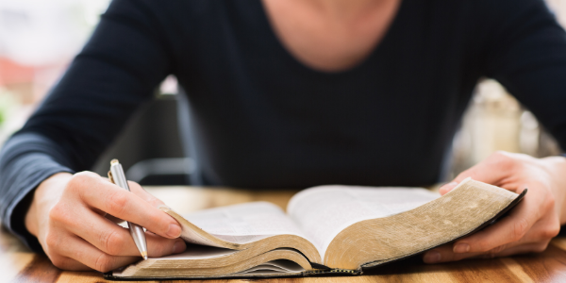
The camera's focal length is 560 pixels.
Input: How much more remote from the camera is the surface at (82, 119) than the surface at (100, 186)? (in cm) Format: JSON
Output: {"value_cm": 20.2}
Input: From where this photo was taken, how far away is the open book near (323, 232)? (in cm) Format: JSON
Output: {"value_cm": 43.4}
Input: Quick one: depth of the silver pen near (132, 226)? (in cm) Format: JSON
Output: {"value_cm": 39.0}
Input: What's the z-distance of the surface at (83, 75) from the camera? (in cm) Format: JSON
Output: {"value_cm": 60.9}
